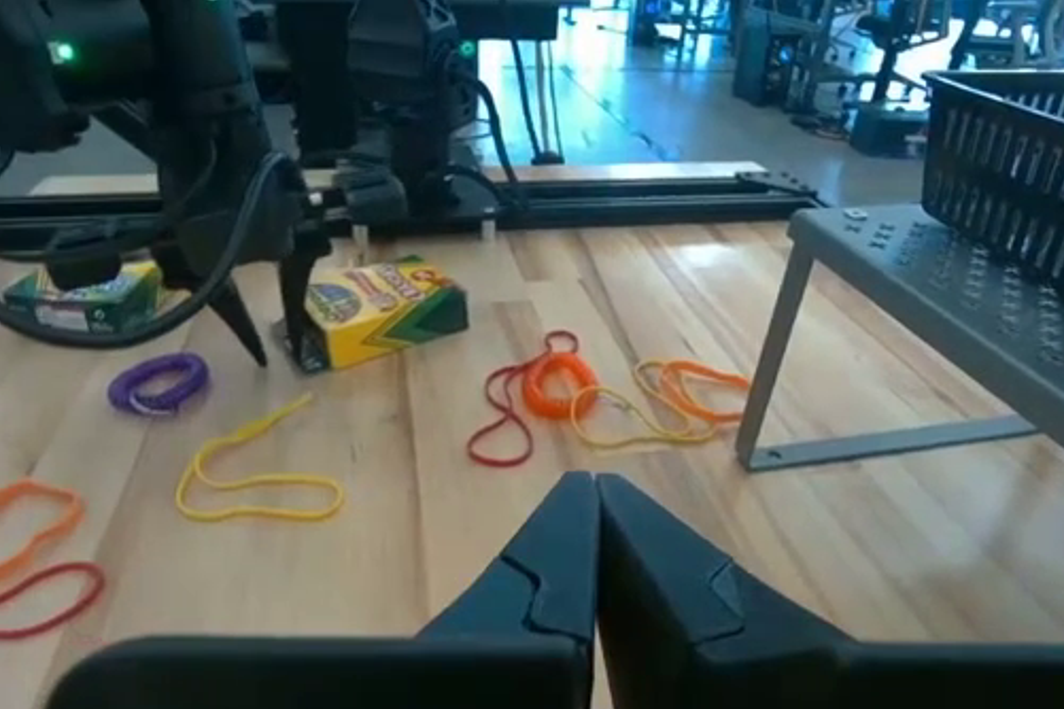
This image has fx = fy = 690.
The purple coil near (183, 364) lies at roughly 409 mm from the camera.
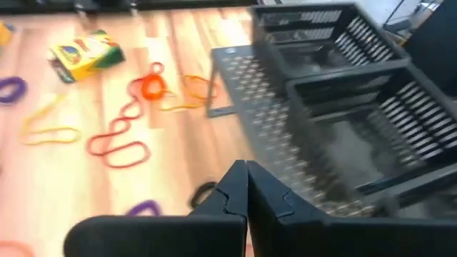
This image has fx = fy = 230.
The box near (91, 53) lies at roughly 408 mm from the camera.
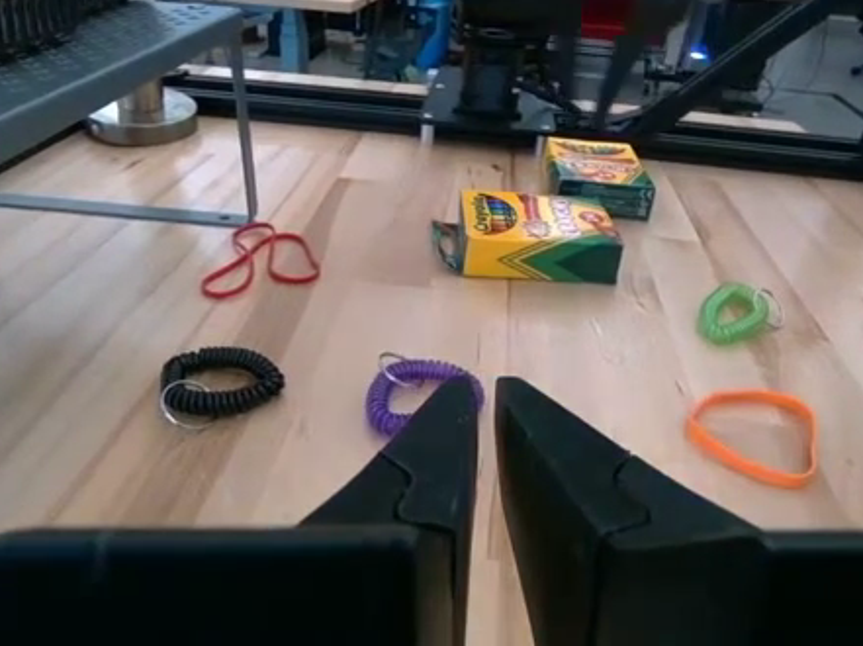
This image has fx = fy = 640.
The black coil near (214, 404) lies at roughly 274 mm from the camera.
